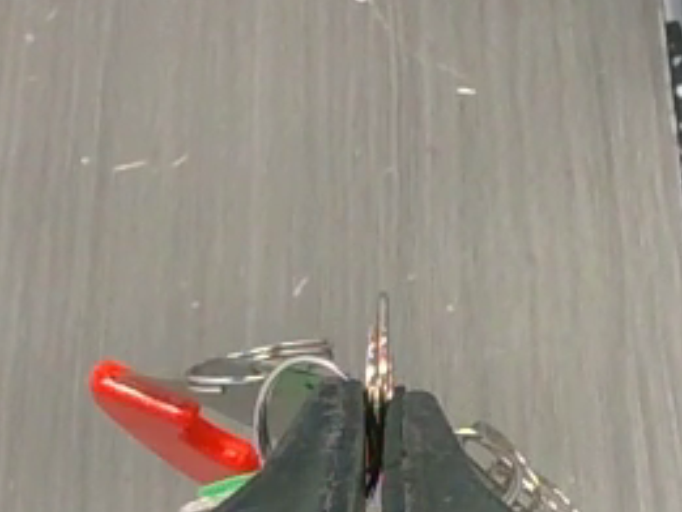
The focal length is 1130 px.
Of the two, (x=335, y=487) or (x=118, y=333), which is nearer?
(x=335, y=487)

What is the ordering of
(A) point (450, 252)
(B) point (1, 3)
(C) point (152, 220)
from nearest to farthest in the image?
(A) point (450, 252)
(C) point (152, 220)
(B) point (1, 3)

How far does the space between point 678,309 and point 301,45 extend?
0.230m

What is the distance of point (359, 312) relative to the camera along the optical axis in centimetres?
51.4

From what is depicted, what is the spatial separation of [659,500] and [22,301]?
31.1 centimetres

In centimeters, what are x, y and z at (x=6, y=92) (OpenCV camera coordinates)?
(-17.6, -8.6, 60.6)

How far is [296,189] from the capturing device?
545 mm

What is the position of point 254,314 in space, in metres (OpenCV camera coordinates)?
(-0.039, 0.027, 0.525)

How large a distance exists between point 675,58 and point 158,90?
25.8 cm

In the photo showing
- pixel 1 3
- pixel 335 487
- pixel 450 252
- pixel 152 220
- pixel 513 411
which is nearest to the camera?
pixel 335 487

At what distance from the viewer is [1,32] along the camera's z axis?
2.041 ft

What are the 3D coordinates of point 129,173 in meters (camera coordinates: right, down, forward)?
(-0.105, -0.041, 0.569)

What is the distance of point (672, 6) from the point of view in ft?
1.777

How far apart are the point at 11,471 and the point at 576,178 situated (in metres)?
0.291

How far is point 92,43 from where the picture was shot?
0.606 metres

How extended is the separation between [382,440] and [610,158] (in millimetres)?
416

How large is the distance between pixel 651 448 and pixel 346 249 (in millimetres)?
164

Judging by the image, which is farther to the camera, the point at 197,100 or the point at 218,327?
the point at 197,100

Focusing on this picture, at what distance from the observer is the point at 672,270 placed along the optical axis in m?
0.490

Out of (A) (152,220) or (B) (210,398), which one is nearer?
(B) (210,398)

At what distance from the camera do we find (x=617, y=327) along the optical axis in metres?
0.485

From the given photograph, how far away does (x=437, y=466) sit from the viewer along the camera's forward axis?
0.358 ft

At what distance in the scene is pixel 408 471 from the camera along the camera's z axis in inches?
4.25
